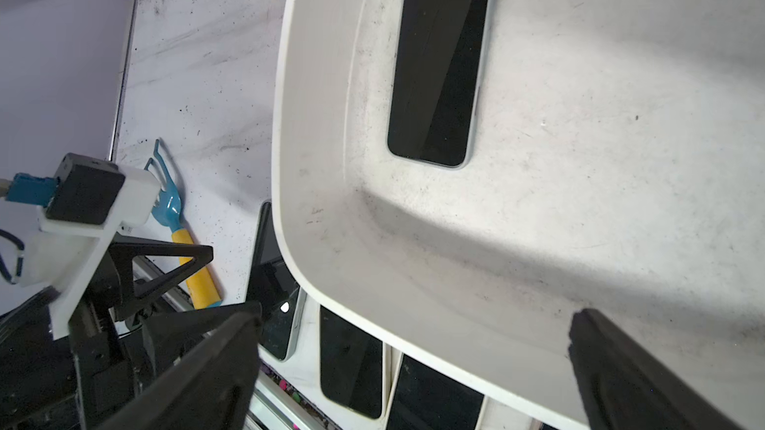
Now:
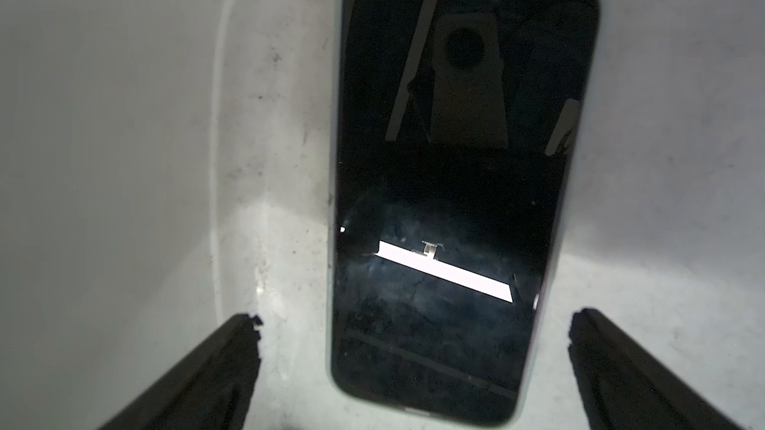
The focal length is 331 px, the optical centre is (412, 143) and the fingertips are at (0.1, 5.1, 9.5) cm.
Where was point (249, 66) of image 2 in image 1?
[373, 9]
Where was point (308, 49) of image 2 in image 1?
[394, 2]
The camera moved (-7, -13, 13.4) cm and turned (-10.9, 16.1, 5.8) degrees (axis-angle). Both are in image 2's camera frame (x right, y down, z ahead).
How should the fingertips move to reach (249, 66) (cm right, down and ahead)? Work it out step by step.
In image 1: (373, 9)
Lens distortion: small, but non-square pixels can throw off triangulation
Depth by eye ~ 11.4 cm
Right of the camera ~ -5.6 cm
Down from the camera ~ -2.5 cm
Offset = (right, down, depth) - fingertips = (-5.6, -2.5, 11.4) - (0.1, 5.1, 9.5) = (-5.7, -7.6, 1.9) cm
Between the fingers? no
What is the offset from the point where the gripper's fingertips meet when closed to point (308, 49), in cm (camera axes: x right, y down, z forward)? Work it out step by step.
In image 1: (394, 2)
Lens distortion: small, but non-square pixels can throw off triangulation
Depth by eye ~ 11.0 cm
Right of the camera ~ -3.5 cm
Down from the camera ~ -2.9 cm
Offset = (right, down, depth) - fingertips = (-3.5, -2.9, 11.0) - (0.1, 5.1, 9.5) = (-3.6, -8.0, 1.5) cm
Between the fingers? no
